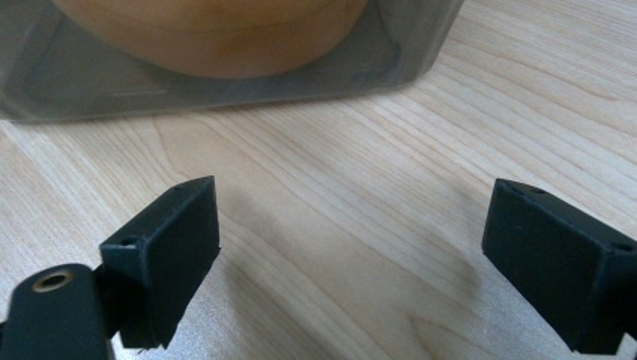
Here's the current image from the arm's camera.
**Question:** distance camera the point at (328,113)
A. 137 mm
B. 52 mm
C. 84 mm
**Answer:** A

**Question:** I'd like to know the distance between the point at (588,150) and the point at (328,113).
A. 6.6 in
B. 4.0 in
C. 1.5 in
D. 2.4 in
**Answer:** B

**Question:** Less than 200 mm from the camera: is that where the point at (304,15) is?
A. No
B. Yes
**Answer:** B

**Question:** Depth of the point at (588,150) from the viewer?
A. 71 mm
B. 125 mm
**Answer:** B

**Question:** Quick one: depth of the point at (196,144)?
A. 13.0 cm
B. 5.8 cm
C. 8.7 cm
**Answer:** A

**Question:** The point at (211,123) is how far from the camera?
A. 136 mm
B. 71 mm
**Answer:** A

